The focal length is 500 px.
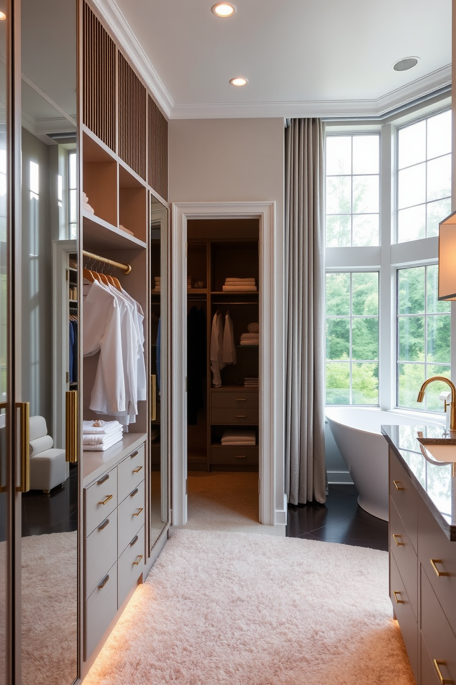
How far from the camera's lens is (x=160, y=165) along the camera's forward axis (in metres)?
3.39

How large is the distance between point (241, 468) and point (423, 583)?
336cm

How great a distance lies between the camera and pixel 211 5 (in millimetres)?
2428

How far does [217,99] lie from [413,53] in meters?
1.28

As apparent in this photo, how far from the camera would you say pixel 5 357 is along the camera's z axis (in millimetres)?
1387

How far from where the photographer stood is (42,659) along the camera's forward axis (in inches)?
61.9

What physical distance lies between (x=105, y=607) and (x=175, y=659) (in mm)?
366

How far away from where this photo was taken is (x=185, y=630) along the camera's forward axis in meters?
2.31

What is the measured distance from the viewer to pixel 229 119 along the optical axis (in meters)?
3.60

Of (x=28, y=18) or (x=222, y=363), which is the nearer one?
(x=28, y=18)

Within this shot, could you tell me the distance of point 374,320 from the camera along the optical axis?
14.5 ft

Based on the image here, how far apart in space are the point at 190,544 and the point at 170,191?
2.45 m

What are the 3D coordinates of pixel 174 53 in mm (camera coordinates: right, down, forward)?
(-308, -1663, 2857)

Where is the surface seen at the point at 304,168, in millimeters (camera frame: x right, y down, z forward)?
(619, -1403, 4016)

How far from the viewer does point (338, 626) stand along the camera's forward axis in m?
2.34

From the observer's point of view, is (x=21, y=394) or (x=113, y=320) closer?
(x=21, y=394)

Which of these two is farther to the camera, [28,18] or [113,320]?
[113,320]

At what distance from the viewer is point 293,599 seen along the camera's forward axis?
259 cm

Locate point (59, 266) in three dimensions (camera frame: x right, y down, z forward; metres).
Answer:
(-0.58, -0.26, 1.70)

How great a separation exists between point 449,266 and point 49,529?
6.28 ft

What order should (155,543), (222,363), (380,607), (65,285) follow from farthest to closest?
(222,363), (155,543), (380,607), (65,285)

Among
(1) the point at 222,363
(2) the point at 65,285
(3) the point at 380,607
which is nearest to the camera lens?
(2) the point at 65,285

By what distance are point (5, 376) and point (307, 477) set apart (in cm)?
307
